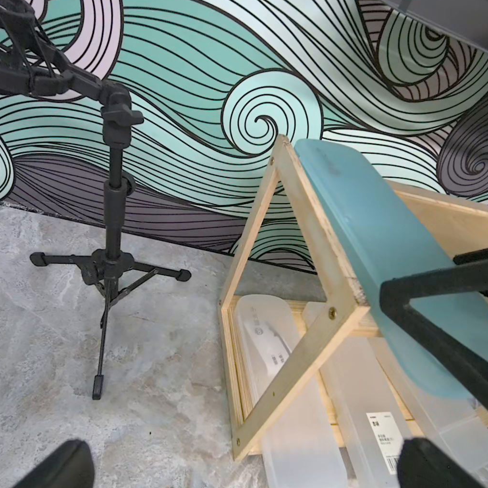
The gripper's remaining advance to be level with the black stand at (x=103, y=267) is 9.3 in.
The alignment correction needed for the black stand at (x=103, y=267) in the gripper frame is 5.8 in to the left and 2.3 in down.
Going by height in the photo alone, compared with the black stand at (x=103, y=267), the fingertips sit lower.
